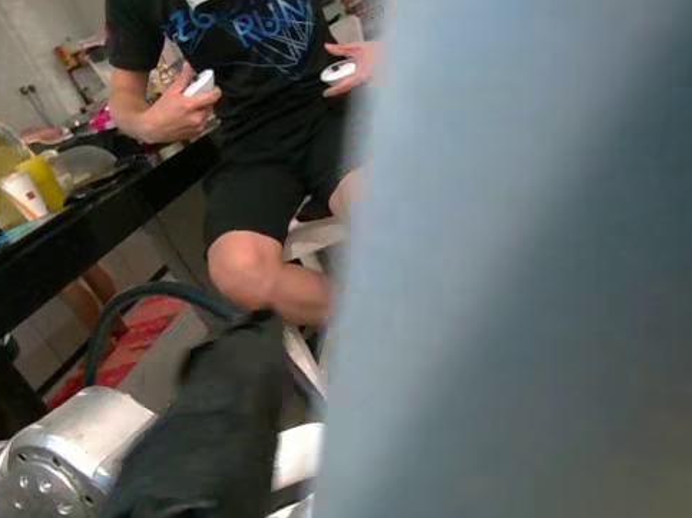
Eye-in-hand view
Prompt: The point at column 540, row 66 is how far from the camera?
Options: 47 millimeters | 30 millimeters
Response: 47 millimeters

Prompt: How far is the point at column 507, row 35 from where the picture was taken?
Options: 100 millimeters | 31 millimeters | 46 millimeters | 68 millimeters
Response: 68 millimeters

Prompt: Distance to the point at column 308, row 172 exceeds distance to the point at column 582, row 175 by how much?
Options: 947 millimeters | 4989 millimeters | 1647 millimeters | 2867 millimeters
Response: 947 millimeters

